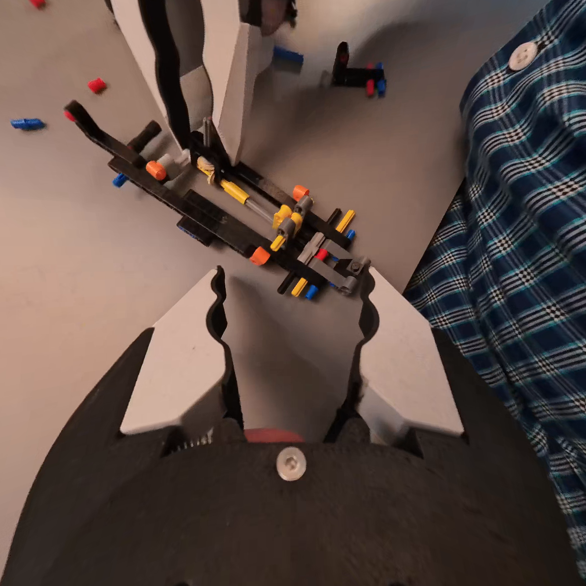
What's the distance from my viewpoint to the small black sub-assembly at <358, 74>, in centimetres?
17.7 centimetres
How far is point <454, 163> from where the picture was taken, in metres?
0.181 metres
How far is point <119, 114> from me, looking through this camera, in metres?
0.170 metres
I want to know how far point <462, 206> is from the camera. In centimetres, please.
18.1 centimetres
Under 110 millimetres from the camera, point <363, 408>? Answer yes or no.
yes
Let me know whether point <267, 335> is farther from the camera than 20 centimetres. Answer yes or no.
no
